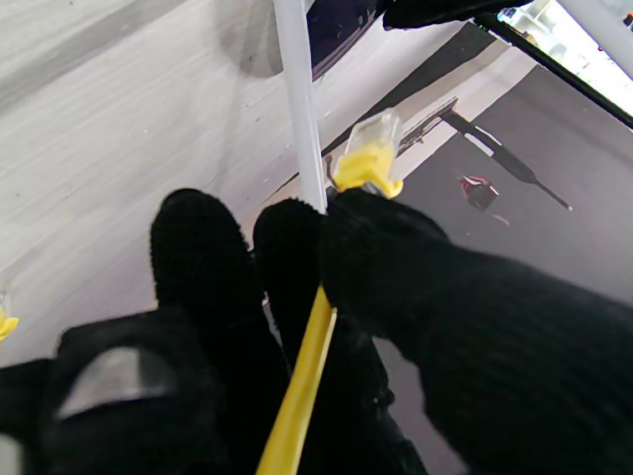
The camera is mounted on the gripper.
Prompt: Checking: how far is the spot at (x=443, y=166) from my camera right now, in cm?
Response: 72.9 centimetres from the camera.

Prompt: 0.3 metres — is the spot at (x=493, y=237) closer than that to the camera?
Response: No

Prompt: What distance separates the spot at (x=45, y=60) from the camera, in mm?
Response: Close to 152 millimetres.

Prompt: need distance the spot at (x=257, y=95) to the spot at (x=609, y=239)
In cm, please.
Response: About 67.2 centimetres, straight-line.

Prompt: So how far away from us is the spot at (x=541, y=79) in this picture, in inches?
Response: The camera is 36.8 inches from the spot at (x=541, y=79).

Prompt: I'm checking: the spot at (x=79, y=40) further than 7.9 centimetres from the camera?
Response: Yes

